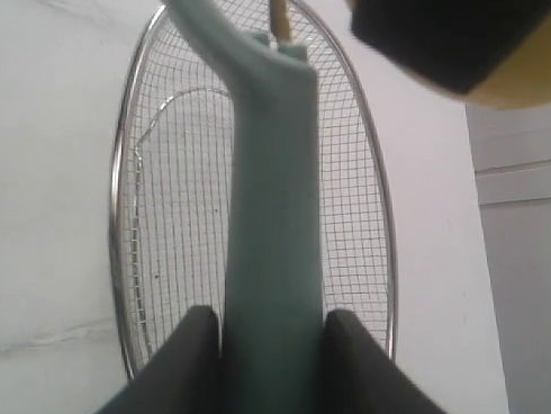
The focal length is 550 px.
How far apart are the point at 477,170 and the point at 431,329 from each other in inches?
24.80

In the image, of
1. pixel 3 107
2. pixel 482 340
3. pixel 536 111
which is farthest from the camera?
pixel 536 111

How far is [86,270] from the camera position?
29.4 centimetres

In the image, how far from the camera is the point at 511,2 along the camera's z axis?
0.252 ft

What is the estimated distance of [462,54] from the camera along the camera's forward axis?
84mm

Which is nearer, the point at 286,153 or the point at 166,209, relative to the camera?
the point at 286,153

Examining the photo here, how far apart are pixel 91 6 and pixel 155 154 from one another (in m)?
0.090

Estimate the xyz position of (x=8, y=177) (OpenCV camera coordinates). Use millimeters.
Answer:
(-130, -15, 271)

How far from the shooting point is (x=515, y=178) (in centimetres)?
103.1

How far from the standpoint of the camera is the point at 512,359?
1.056 metres

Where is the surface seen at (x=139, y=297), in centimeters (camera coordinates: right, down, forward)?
(-7.7, 5.1, 31.4)

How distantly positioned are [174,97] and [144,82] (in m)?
0.024

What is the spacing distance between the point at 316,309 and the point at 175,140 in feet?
0.832

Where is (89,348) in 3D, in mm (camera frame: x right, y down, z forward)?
(-97, 73, 290)

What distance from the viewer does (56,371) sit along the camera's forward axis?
0.276m

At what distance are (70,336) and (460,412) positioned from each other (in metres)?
0.416

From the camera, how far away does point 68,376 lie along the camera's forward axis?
0.920ft

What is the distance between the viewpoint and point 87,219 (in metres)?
0.297

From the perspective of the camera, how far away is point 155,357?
0.094 metres

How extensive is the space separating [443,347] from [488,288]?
124 mm

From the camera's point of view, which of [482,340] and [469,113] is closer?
[482,340]

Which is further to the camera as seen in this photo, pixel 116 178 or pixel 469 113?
pixel 469 113

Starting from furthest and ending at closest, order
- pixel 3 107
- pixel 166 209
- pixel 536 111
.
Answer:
pixel 536 111 → pixel 166 209 → pixel 3 107
